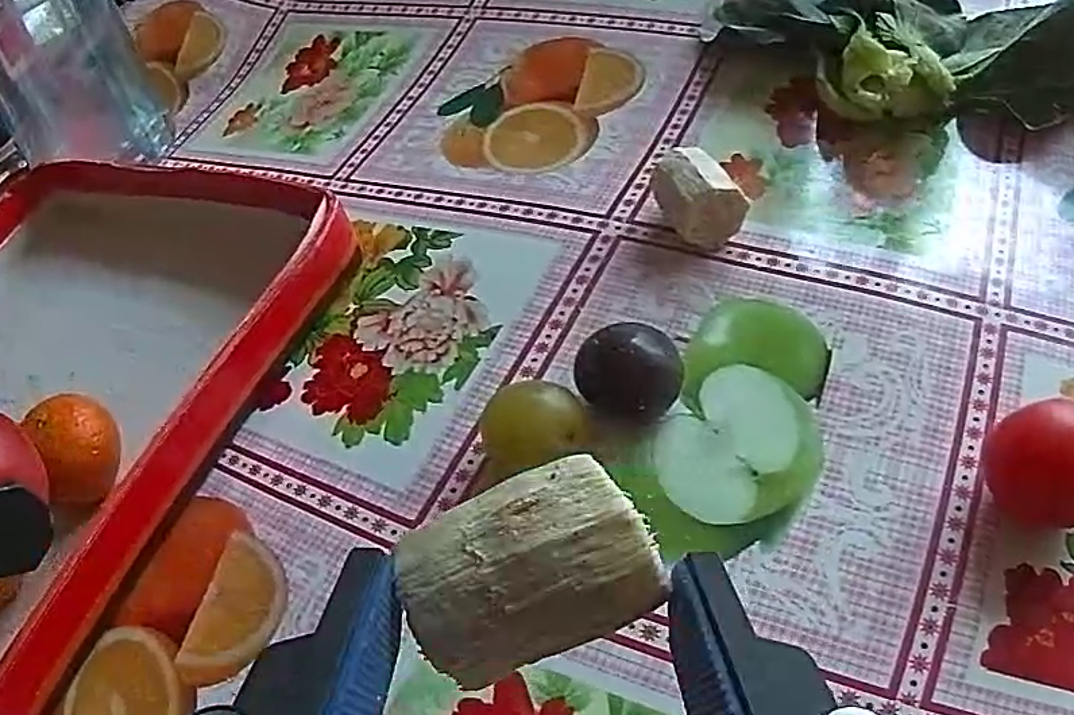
Prompt: Need depth of the green round fruit at (530, 422) from the camera.
Response: 20 centimeters.

Prompt: Quick check: width of the dark plum at (625, 371)?
Response: About 3 centimeters across.

Prompt: Estimate depth: the tray at (184, 456).
Response: About 22 centimeters.

